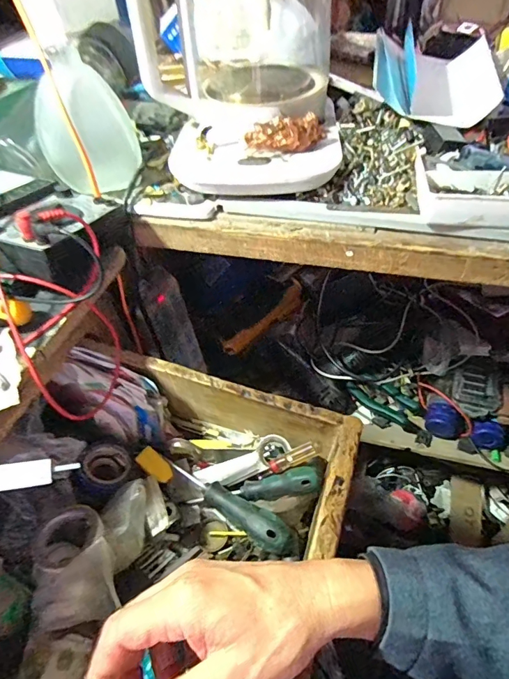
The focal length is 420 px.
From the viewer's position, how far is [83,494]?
42.6 centimetres

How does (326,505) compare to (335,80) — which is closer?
(326,505)

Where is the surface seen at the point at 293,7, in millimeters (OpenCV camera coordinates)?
(42, -362, 461)

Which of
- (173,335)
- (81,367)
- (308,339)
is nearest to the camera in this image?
(81,367)

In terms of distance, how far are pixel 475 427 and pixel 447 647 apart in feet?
1.459

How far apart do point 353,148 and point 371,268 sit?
129 mm

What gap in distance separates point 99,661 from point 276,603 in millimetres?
106

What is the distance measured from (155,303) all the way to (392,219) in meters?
0.296

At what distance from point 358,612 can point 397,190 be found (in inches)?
13.24

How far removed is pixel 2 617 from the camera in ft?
1.132

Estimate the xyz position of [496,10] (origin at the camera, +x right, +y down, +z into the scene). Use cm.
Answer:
(112.7, -153.2, 197.0)

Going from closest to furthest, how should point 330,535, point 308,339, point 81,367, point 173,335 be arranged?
point 330,535
point 81,367
point 173,335
point 308,339

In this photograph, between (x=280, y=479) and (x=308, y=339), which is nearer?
(x=280, y=479)

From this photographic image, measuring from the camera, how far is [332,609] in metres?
0.252

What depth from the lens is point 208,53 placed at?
20.10 inches

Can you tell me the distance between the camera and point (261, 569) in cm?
27.0

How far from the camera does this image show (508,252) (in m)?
0.346

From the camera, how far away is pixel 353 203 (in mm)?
392

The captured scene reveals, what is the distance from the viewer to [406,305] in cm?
71.4

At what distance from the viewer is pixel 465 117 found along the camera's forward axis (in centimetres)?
39.8

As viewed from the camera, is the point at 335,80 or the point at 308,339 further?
the point at 308,339

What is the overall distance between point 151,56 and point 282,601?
45.5cm

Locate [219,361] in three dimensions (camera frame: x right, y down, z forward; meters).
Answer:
(-0.061, 0.039, 0.753)
